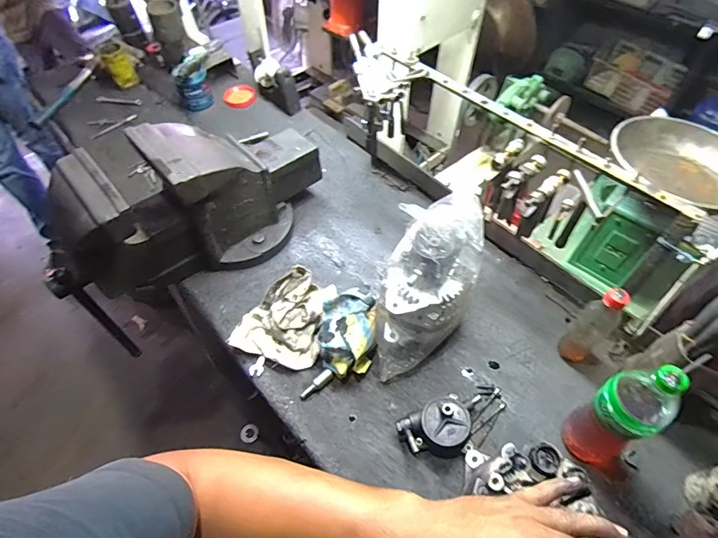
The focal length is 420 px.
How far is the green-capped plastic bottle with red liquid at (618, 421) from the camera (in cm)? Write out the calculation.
Edges: (566, 449), (686, 373)
Real size ≈ 19.8 cm
Size in the image = √((686 - 566)² + (449 - 373)²) = 142 px
Distance = focal length × real size / size in the image = 420 × 19.8 / 142 = 58.6 cm
